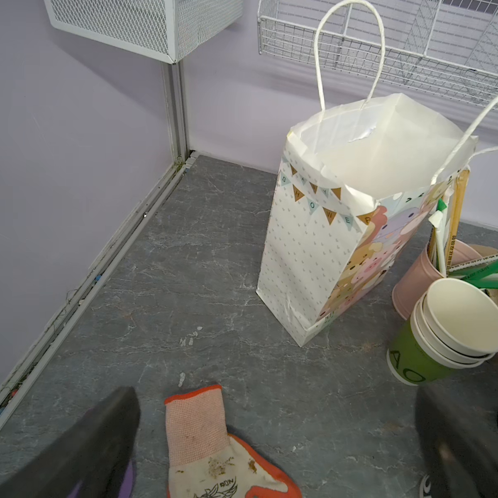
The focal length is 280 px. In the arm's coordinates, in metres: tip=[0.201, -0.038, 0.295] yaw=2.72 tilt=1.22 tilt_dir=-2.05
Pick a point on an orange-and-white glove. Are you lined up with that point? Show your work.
Orange-and-white glove: at (206, 436)
Spot straight below the gripper: (228, 483)
Gap right in the image ≈ -0.028 m
Gap up in the image ≈ 0.039 m
Image right, in the arm's axes = (cos(yaw), sin(yaw)) = (cos(2.72), sin(2.72)) = (-0.912, 0.409)
Image up, in the arm's axes = (-sin(yaw), cos(yaw)) = (-0.409, -0.912)
Move = gap right × image right + gap up × image up = -0.028 × (-0.912, 0.409) + 0.039 × (-0.409, -0.912) = (0.010, -0.047) m
Target = tip + move = (0.201, -0.038) + (0.010, -0.047) = (0.211, -0.085) m
Length of the move = √(0.010² + (-0.047)²) = 0.048 m
Lined up (within 0.02 m)? 0.048 ≥ 0.02, so no
